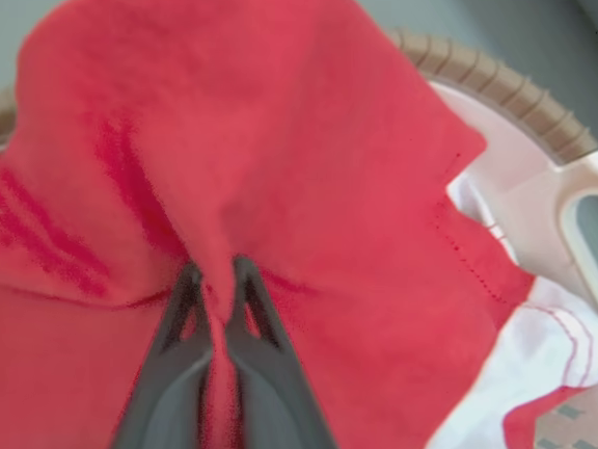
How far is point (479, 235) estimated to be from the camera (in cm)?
17.2

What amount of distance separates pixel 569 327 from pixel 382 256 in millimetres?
64

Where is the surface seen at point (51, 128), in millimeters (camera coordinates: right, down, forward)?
(-47, -19, 91)

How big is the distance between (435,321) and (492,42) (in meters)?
0.32

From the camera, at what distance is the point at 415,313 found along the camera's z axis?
5.53 inches

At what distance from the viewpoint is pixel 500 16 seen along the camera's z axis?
1.332 ft

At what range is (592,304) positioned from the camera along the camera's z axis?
0.17 metres

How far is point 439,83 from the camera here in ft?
0.51

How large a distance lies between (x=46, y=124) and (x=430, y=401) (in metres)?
0.11

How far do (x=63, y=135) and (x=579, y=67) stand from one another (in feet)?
1.36

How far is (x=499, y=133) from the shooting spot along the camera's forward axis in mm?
165

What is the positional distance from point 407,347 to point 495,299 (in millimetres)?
44

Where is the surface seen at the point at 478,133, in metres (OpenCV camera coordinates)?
(0.052, -0.027, 0.162)

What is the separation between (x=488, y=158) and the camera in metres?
0.17

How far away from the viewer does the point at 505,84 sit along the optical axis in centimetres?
15.5

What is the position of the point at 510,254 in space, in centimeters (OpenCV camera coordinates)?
(6.8, 1.0, 17.8)

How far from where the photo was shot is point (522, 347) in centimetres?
15.6
